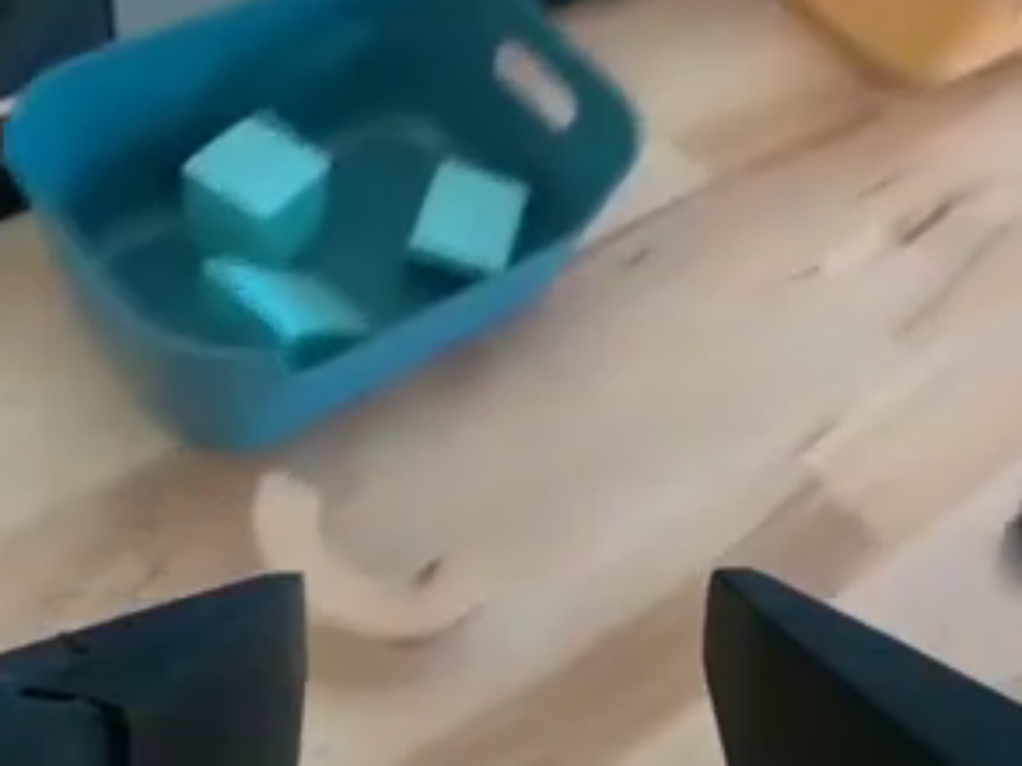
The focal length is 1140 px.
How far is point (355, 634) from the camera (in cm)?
28.4
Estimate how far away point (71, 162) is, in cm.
30.4
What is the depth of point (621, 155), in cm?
31.3
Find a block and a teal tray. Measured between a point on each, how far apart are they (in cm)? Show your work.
Block: pixel (260, 169), depth: about 31.8 cm
Teal tray: pixel (369, 50), depth: about 35.2 cm
Difference across the image: about 5.4 cm
Depth difference = 35.2 - 31.8 = 3.4 cm
Straight-line distance = sqrt(difference across the image^2 + depth difference^2) = sqrt(5.4^2 + 3.4^2) = 6.4 cm
